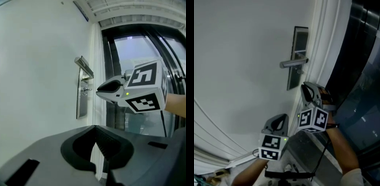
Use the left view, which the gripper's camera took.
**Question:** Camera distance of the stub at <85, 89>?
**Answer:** 28.8 centimetres

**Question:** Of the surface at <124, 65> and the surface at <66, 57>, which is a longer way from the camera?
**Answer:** the surface at <124, 65>

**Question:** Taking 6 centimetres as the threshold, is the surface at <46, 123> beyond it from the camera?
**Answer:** yes

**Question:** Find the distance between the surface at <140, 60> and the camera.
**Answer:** 57.8 centimetres

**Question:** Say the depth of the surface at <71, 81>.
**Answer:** 23.1 centimetres

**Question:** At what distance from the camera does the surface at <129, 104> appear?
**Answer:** 10.2 centimetres

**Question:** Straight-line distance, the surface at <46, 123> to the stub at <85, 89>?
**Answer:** 20.8 centimetres

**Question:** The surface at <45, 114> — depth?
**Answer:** 13.0 centimetres

